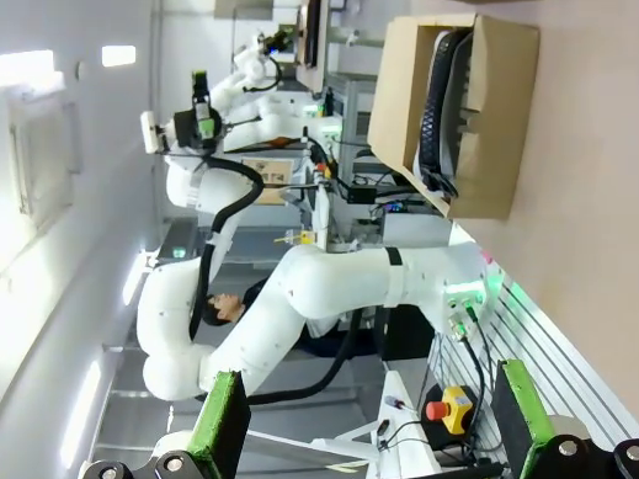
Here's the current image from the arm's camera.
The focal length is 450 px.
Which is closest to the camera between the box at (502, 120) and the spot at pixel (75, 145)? the box at (502, 120)
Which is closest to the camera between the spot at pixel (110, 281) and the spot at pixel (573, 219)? the spot at pixel (573, 219)
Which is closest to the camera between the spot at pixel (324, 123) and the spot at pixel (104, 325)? the spot at pixel (324, 123)
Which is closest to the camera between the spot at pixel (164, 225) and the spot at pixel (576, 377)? the spot at pixel (576, 377)
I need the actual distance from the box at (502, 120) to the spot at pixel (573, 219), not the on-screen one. 0.14 meters
